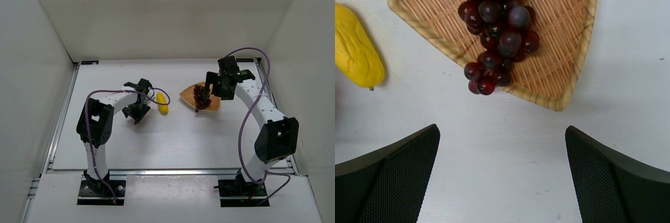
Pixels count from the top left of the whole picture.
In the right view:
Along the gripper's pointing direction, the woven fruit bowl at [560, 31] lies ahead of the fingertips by 13.2 cm.
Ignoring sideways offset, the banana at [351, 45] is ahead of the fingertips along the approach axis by 15.4 cm.
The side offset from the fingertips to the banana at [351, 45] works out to 19.7 cm left.
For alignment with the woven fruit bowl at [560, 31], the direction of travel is right.
